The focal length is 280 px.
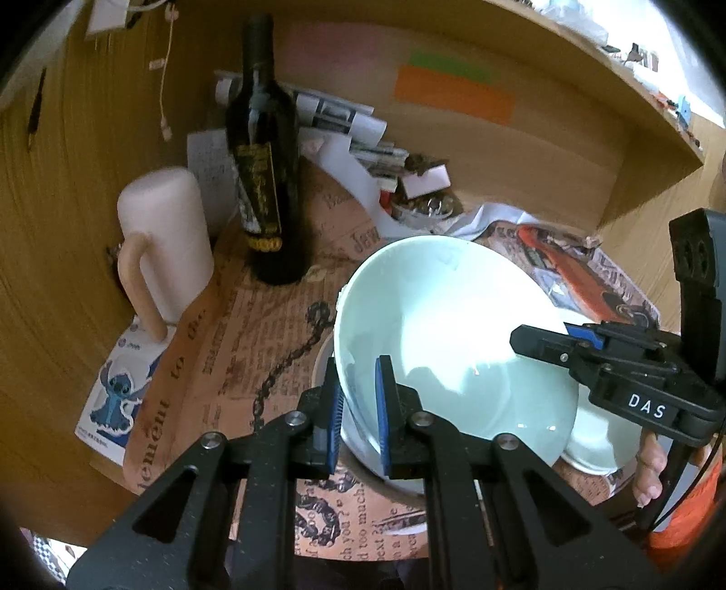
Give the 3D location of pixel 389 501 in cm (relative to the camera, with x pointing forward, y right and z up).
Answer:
(15.0, 1.9, -14.1)

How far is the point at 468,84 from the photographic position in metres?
0.333

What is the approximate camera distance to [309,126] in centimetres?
28.9

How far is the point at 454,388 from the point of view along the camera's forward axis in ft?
0.520

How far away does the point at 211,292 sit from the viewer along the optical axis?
0.824 ft

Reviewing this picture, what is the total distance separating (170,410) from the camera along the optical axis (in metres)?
0.172

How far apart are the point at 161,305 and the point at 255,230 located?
121 millimetres

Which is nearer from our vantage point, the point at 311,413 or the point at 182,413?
the point at 311,413

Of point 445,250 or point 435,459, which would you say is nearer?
point 435,459

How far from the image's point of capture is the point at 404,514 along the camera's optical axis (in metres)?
0.143

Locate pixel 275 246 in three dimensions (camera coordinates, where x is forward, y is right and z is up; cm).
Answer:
(27.8, -9.0, 4.8)

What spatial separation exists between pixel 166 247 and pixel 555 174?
0.626 meters

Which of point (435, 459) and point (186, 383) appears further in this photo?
point (186, 383)

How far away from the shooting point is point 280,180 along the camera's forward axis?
237 mm

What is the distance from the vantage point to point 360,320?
144 mm

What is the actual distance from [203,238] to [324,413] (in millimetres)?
215

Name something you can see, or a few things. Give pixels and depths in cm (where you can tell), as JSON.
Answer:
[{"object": "plate", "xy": [595, 445]}, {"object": "pink mug", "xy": [168, 236], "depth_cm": 18.3}, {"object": "pale mint bowl", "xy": [449, 336], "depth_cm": 17.4}, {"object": "dark wine bottle", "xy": [266, 182], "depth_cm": 23.0}]

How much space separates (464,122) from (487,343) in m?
0.391
